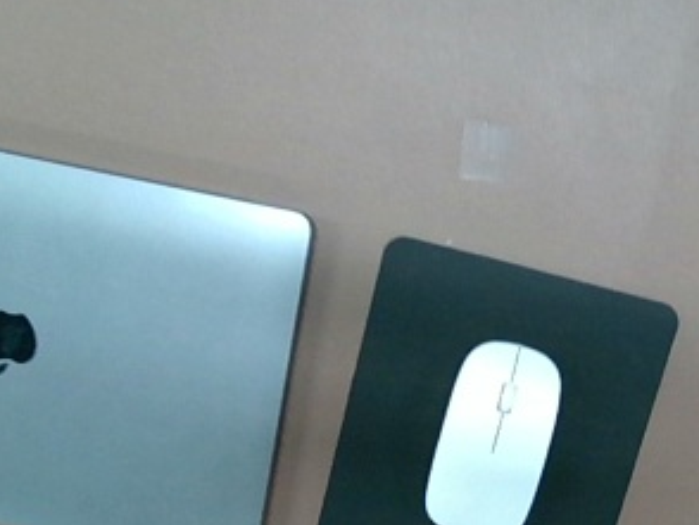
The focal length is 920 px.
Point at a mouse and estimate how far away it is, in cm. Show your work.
Location: (505, 402)
Endpoints: (443, 428), (544, 454)
Span in pixels = sqrt((544 - 443)**2 + (454 - 428)**2) = 104 px
Actual span ~ 5.8 cm
Distance = focal length * actual span / span in pixels = 920 * 5.8 / 104 = 51.3 cm
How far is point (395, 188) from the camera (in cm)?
49.2
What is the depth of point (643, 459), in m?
0.511
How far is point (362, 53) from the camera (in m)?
0.480
